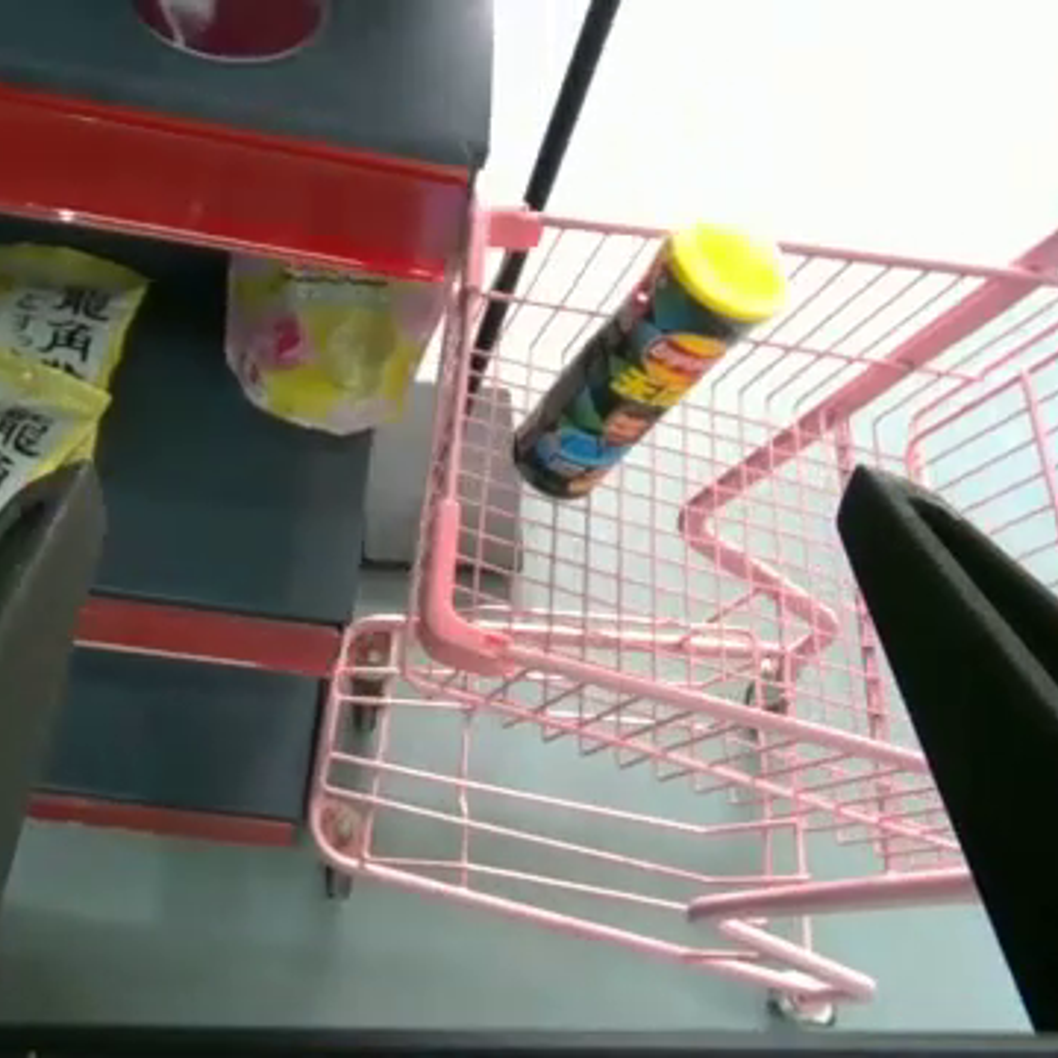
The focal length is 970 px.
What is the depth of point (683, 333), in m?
0.500
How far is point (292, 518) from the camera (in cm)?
71.5
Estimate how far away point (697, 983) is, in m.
1.122
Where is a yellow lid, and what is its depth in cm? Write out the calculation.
Position in the image: (730, 274)
Endpoints: (668, 240), (783, 297)
Size in the image = sqrt((783 - 668)^2 + (297 - 240)^2) = 128 px
Physical size ≈ 6.4 cm
Depth = focal length * physical size / size in the image = 970 * 6.4 / 128 = 48.5 cm
